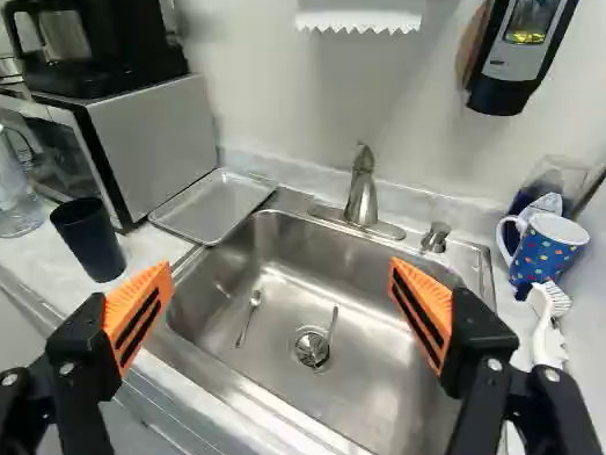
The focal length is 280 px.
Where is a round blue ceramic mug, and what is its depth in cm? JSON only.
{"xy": [552, 240], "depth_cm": 47.2}
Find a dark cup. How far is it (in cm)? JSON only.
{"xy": [86, 231], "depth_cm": 49.3}
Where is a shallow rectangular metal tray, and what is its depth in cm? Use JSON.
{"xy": [210, 208], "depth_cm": 78.5}
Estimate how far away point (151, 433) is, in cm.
100.1
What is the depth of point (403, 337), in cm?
68.5
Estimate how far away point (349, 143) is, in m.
0.74
